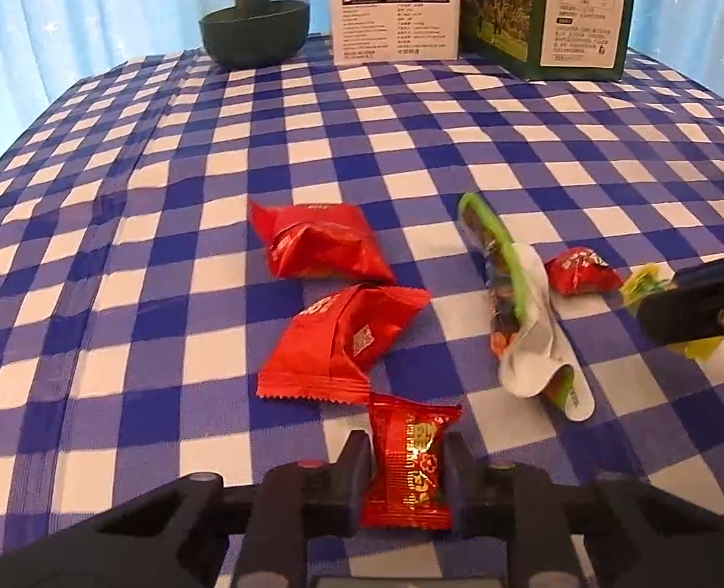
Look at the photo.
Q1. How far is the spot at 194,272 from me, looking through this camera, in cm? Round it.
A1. 25 centimeters.

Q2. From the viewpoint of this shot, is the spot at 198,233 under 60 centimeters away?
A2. yes

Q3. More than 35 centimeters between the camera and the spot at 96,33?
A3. yes

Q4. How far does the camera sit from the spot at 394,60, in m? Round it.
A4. It's about 0.49 meters away.

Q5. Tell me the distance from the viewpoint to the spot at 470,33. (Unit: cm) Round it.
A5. It's roughly 52 centimeters from the lens.

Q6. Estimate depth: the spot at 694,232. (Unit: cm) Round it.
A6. Roughly 26 centimeters from the viewpoint.

